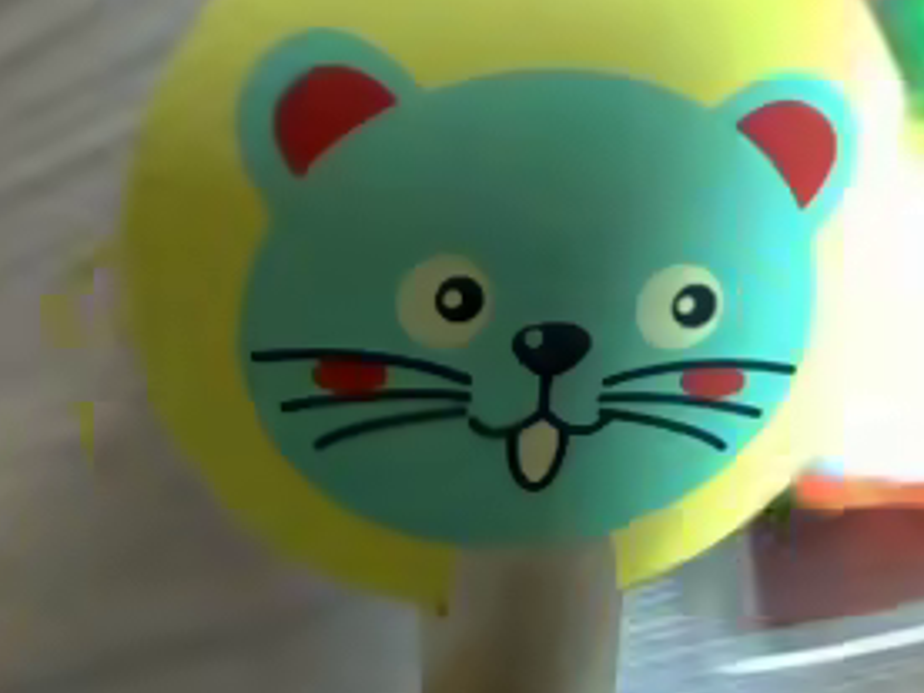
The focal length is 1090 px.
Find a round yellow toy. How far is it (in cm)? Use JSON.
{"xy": [527, 112], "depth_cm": 7.2}
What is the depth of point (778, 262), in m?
0.08
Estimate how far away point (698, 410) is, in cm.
8.0
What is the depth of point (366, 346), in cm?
7.6
